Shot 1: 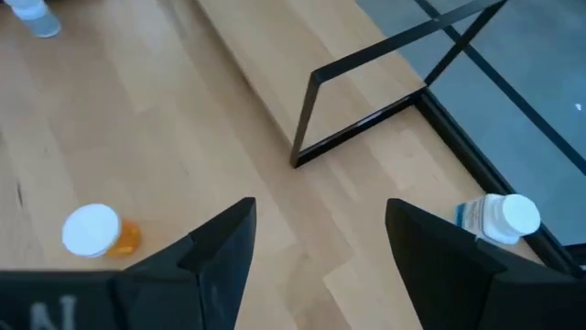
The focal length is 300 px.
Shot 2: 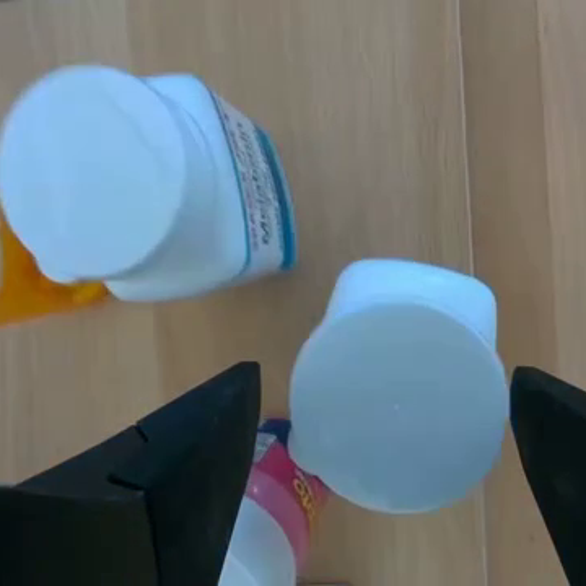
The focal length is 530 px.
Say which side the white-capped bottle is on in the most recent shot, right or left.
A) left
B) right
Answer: B)
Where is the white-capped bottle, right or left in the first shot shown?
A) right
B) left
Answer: A)
